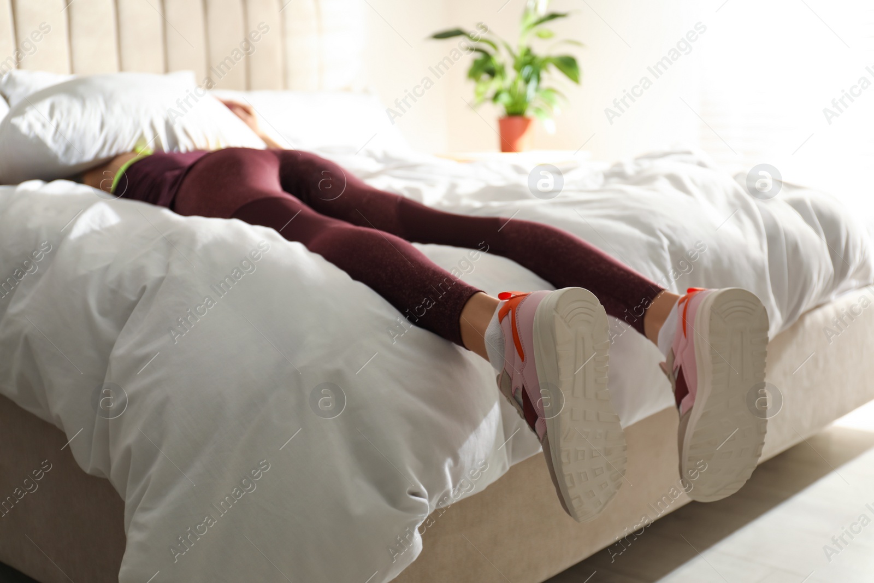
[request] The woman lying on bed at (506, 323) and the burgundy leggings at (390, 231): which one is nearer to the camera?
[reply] the woman lying on bed
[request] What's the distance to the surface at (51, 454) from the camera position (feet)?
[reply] 5.9 feet
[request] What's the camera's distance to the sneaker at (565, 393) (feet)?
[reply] 4.6 feet
